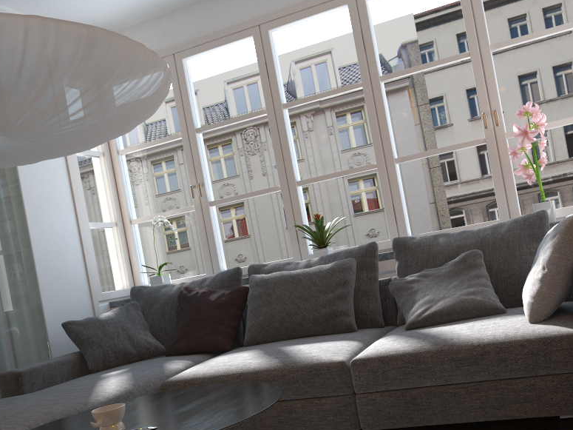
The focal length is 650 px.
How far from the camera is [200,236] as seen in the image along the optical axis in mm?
4727

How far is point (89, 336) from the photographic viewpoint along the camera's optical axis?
12.4ft

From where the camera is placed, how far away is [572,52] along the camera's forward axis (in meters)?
52.5

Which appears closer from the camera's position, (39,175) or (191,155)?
(39,175)

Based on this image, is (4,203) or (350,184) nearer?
(4,203)

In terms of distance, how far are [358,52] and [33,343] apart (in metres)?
2.71

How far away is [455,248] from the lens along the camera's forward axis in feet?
11.1

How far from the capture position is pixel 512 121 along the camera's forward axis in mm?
55346

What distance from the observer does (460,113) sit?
2266 inches

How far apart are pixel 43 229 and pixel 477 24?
117 inches

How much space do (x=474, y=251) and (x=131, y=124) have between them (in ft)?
5.78

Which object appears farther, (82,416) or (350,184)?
(350,184)

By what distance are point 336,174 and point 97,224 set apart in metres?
1.76

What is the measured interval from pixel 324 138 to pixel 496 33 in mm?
17431

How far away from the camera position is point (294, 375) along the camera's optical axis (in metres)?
2.79

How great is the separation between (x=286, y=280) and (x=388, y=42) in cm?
5822

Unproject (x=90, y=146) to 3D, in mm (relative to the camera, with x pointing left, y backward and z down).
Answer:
(810, -2763, -282)

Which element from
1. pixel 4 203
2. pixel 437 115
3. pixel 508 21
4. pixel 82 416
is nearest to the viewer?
pixel 82 416

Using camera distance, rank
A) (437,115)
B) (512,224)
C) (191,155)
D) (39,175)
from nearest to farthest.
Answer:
(512,224), (39,175), (191,155), (437,115)

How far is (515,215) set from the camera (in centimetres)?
388

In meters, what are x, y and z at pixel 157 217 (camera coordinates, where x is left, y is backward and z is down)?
(0.91, -4.68, 0.02)

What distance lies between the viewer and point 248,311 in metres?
3.66

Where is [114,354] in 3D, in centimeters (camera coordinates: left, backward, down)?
(98, -374, 80)
